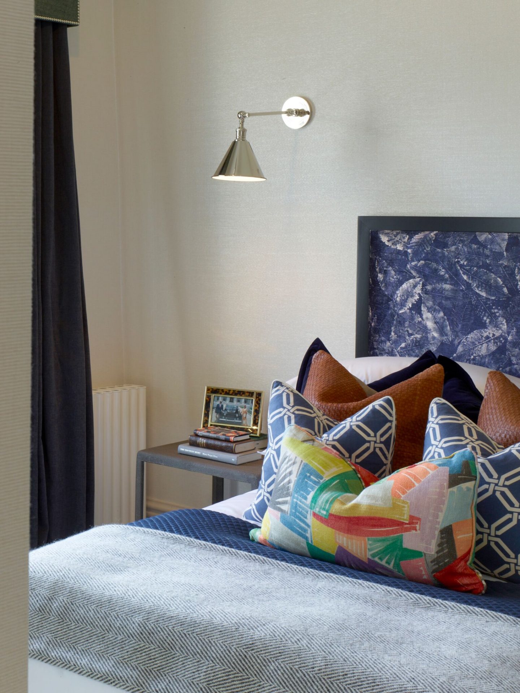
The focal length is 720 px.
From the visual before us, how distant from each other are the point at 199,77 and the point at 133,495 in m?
1.83

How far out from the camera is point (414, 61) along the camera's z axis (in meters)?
2.45

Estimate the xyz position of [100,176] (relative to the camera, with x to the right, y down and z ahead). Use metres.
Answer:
(-0.71, -0.75, 3.18)

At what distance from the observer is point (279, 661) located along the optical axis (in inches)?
42.5

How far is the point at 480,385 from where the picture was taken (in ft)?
6.96

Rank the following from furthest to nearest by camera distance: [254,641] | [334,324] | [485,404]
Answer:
1. [334,324]
2. [485,404]
3. [254,641]

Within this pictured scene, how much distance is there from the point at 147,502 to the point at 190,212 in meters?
1.34

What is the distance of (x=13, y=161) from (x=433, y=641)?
980mm

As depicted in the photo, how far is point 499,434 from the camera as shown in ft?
5.56

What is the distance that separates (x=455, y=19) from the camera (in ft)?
7.72

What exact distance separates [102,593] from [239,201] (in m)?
1.96

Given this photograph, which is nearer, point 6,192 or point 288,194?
point 6,192

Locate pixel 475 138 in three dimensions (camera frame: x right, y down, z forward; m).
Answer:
(0.71, -0.68, 2.36)

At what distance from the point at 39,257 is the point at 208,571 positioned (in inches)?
69.9

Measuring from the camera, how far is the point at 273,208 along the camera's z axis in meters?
2.84

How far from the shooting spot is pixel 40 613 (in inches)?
51.3

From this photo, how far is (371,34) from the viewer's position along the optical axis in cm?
254

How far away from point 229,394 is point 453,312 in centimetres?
93

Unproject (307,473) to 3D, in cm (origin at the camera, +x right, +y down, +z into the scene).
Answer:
(10, 27, 152)

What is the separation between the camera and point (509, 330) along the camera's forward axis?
2297 mm

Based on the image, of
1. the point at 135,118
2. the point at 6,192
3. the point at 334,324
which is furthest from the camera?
the point at 135,118

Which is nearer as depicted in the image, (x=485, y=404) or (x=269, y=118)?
(x=485, y=404)

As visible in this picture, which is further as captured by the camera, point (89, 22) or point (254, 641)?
point (89, 22)
